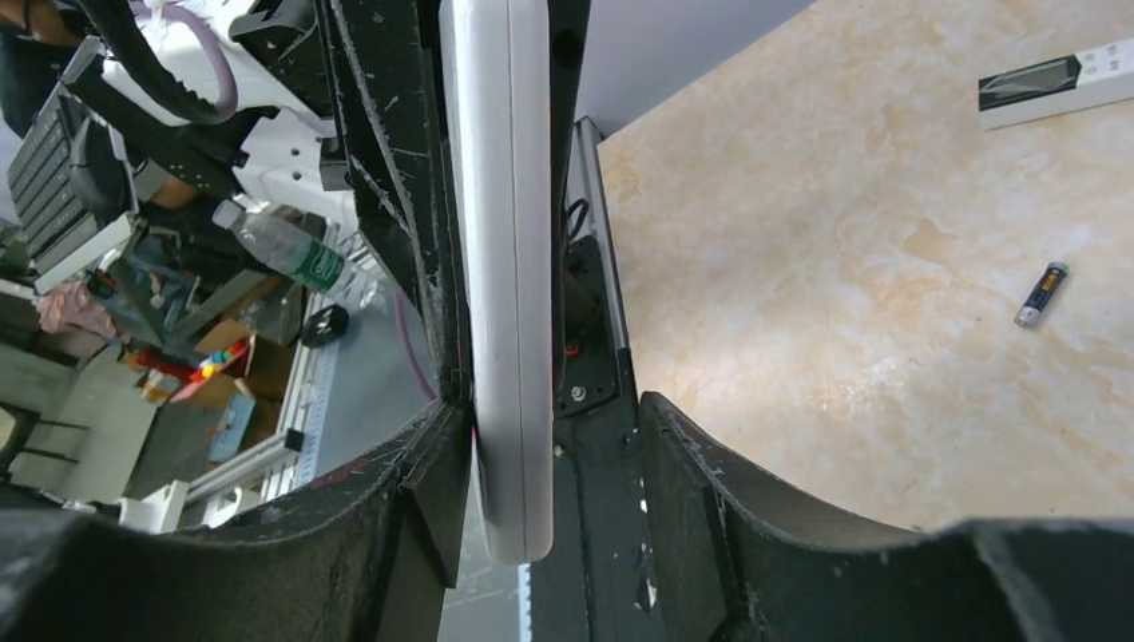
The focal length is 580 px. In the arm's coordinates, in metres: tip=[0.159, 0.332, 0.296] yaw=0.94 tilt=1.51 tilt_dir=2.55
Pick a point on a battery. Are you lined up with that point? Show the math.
Battery: pixel (1053, 277)
Going straight down, the gripper lands at: (551, 404)
Gap right in the image ≈ 0.170 m
Gap up in the image ≈ 0.149 m
Image right, in the arm's axes = (cos(yaw), sin(yaw)) = (cos(0.94), sin(0.94)) = (0.590, 0.808)
Image up, in the arm's axes = (-sin(yaw), cos(yaw)) = (-0.808, 0.590)
Move = gap right · image right + gap up · image up = 0.170 · (0.590, 0.808) + 0.149 · (-0.808, 0.590) = (-0.020, 0.225) m
Target = tip + move = (0.159, 0.332) + (-0.020, 0.225) = (0.139, 0.557) m
Distance to move = √((-0.020)² + 0.225²) = 0.226 m
Lined up (within 0.02 m)? 0.226 ≥ 0.02, so no
